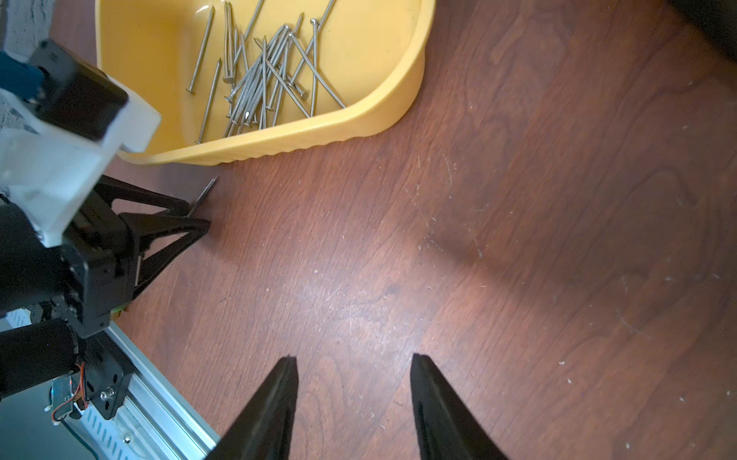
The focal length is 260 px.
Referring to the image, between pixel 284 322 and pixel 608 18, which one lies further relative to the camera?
pixel 284 322

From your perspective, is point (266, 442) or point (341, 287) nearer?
point (266, 442)

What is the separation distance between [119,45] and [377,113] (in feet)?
0.74

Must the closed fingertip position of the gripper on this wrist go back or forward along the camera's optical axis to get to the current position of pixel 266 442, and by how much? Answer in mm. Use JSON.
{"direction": "back", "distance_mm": 30}

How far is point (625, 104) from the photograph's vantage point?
13.9 centimetres

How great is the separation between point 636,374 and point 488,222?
0.11 metres

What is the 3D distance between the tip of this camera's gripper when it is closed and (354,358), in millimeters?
109

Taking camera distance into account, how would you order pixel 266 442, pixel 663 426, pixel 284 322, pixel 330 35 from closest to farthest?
pixel 266 442, pixel 663 426, pixel 330 35, pixel 284 322

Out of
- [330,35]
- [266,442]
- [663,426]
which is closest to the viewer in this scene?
[266,442]

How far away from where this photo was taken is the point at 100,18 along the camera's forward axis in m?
0.20

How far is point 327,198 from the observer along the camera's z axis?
0.20 meters

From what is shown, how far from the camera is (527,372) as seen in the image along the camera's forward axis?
0.515 feet

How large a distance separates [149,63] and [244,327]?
230mm

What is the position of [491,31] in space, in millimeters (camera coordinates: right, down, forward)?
(84, -112, 159)

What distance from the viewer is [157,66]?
0.23 m

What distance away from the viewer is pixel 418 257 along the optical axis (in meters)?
0.18

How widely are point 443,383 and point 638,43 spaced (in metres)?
0.19

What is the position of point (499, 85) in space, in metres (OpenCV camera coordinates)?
(0.088, -0.080, 0.159)

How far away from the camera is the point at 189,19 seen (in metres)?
0.24

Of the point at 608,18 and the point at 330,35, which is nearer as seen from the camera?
the point at 608,18

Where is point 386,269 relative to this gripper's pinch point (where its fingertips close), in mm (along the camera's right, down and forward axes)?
(21, -21, 90)

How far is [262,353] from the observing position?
0.739ft

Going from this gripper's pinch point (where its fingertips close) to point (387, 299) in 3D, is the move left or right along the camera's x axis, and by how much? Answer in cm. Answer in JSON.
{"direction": "right", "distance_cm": 2.2}

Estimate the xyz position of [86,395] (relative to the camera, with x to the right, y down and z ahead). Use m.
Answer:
(-0.311, 0.184, 0.298)

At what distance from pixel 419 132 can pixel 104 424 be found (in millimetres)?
450

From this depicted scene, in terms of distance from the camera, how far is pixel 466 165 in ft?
0.54

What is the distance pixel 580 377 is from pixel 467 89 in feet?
0.57
